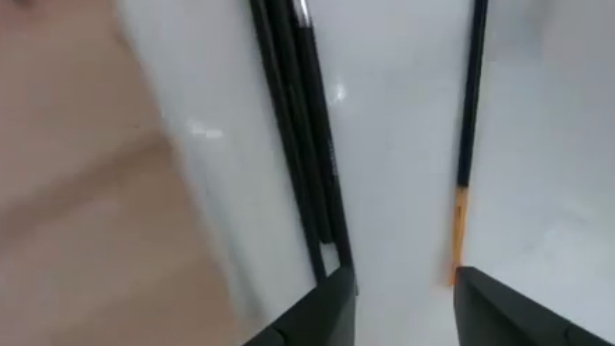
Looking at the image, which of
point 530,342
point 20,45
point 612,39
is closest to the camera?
point 530,342

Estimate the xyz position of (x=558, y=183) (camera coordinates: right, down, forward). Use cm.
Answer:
(10.9, 0.4, 18.4)

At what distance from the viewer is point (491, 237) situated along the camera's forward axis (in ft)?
0.609

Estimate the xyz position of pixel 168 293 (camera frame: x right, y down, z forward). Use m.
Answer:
(-0.051, 0.045, 0.173)

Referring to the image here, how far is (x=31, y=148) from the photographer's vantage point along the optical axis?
159mm

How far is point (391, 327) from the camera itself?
0.188m

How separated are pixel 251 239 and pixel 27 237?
74mm

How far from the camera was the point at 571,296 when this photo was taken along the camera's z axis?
200 mm

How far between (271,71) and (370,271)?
0.284ft

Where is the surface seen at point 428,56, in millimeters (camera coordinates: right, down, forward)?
(46, -43, 167)

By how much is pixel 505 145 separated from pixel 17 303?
0.191 m

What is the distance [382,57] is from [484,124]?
5.0 centimetres

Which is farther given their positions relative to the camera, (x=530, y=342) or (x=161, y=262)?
(x=161, y=262)

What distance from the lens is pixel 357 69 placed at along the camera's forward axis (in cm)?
16.5

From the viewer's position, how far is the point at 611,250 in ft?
0.653

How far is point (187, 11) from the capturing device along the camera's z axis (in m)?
0.156

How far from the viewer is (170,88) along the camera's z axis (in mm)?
160

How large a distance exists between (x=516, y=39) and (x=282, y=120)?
96mm

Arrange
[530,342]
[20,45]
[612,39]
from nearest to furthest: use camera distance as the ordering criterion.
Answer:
[530,342], [20,45], [612,39]

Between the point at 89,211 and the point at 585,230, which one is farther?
the point at 585,230

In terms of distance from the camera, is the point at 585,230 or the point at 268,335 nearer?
the point at 268,335

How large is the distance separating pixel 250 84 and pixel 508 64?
0.325 feet

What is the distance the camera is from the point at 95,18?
0.154 m
